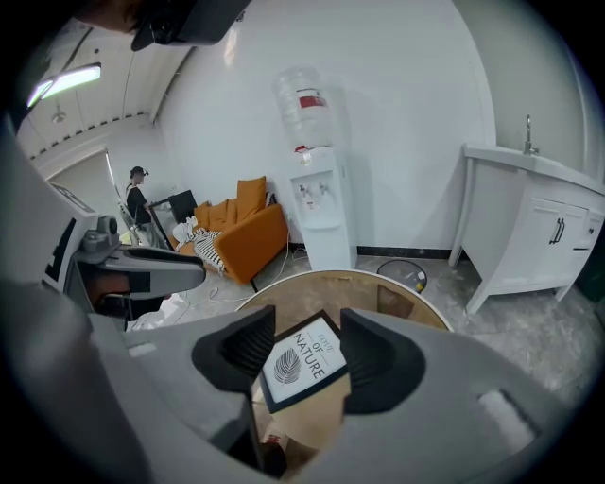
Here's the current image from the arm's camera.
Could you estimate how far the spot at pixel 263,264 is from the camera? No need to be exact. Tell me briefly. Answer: The distance between the lens and the spot at pixel 263,264 is 1.15 metres.
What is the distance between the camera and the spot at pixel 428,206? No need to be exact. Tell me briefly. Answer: The spot at pixel 428,206 lies at roughly 0.74 metres from the camera.
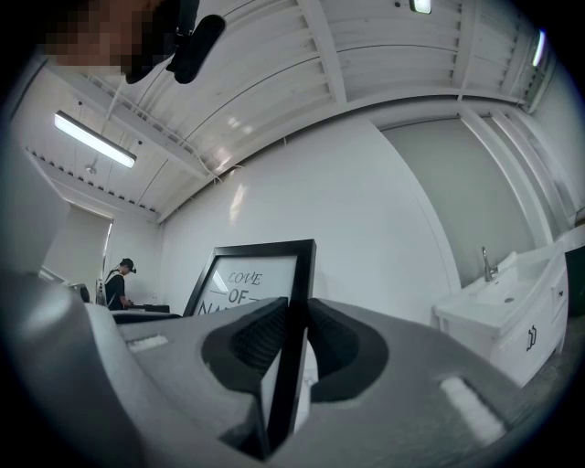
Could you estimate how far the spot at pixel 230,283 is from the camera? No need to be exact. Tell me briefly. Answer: The distance between the lens and the spot at pixel 230,283 is 0.14 metres.
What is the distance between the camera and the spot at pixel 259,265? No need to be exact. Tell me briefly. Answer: The spot at pixel 259,265 lies at roughly 0.14 metres from the camera.
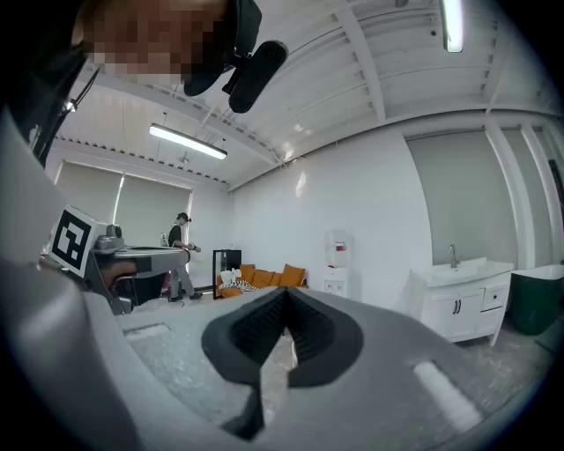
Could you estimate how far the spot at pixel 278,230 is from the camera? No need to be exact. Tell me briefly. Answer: The distance between the lens and the spot at pixel 278,230 is 2.48 metres.
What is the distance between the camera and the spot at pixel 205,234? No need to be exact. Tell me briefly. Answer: The spot at pixel 205,234 lies at roughly 3.16 metres from the camera.
